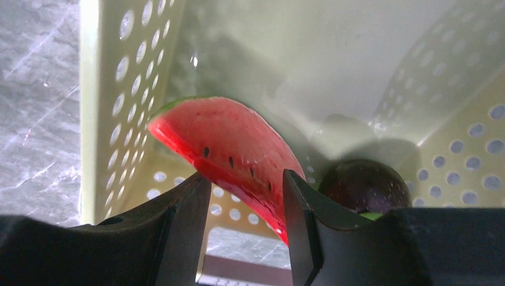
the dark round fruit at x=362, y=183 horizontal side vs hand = right
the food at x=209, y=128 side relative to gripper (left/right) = left
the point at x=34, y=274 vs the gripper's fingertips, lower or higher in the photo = lower
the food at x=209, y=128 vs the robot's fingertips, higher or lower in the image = higher
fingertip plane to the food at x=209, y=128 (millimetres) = 7
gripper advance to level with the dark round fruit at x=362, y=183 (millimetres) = 8
